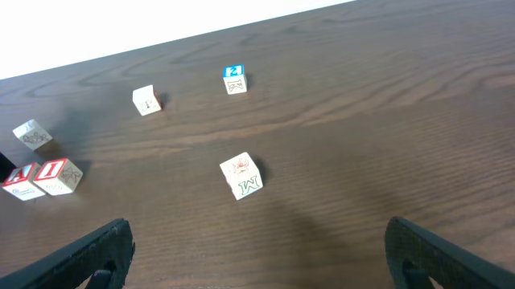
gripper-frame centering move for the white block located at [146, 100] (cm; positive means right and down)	-16.0, 2.9
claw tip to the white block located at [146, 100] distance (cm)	33.6
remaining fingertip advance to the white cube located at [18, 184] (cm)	17.4
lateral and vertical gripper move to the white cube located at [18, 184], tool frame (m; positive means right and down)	-0.270, 0.093
